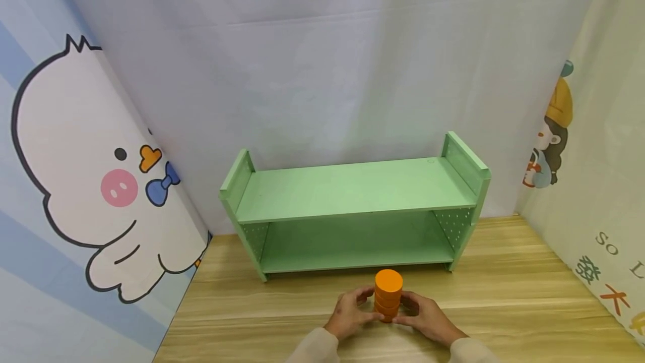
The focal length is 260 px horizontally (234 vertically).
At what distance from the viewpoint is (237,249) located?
2.702ft

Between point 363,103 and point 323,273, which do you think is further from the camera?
point 323,273

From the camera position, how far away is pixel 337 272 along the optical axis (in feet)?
2.355

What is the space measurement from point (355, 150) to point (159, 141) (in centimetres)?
50.4

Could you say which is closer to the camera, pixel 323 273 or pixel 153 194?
pixel 153 194

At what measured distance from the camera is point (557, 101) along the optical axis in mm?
622

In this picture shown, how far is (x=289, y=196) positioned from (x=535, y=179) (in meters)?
0.696

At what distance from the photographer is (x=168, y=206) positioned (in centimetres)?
66.7

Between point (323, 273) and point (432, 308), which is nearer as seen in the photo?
point (432, 308)

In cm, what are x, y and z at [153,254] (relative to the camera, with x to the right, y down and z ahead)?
(-40.6, 18.8, 60.0)

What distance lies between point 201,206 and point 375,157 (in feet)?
1.834

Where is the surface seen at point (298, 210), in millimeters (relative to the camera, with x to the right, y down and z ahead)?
(-59, 64, 537)

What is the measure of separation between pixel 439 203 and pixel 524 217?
1.528 ft

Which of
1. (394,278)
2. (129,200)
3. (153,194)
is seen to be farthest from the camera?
(153,194)

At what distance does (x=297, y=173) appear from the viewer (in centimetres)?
67.9

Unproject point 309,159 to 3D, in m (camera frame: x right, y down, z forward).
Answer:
(-0.047, -0.067, 0.690)

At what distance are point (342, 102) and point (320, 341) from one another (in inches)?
21.40

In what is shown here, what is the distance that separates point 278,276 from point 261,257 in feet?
0.248

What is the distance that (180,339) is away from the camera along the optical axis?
59.7 centimetres

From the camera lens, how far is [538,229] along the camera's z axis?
2.412 feet

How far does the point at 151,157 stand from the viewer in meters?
0.623

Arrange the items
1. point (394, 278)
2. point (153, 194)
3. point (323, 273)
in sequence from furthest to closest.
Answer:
point (323, 273), point (153, 194), point (394, 278)

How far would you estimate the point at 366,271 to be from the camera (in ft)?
2.358
